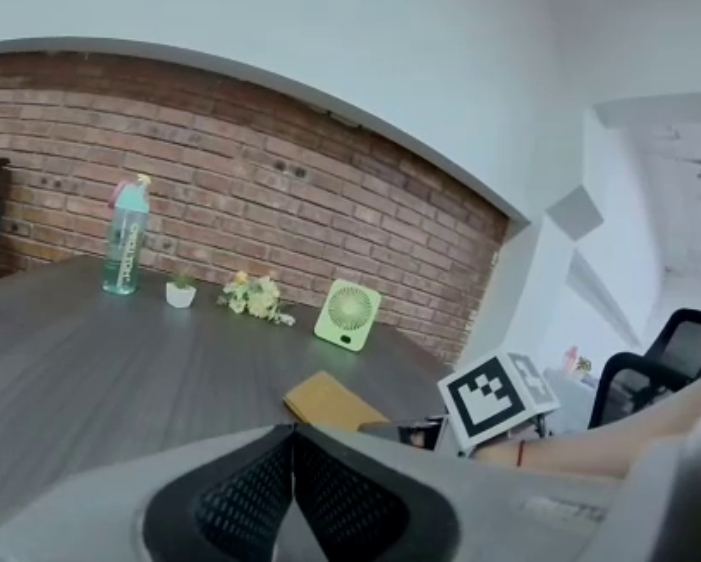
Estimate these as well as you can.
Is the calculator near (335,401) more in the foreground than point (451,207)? yes
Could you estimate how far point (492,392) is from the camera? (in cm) approx. 19.7 cm
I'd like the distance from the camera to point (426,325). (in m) approx. 1.221 m
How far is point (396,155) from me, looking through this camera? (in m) approx. 0.982 m
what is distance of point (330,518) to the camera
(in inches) approx. 2.8 in
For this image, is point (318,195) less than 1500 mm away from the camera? yes
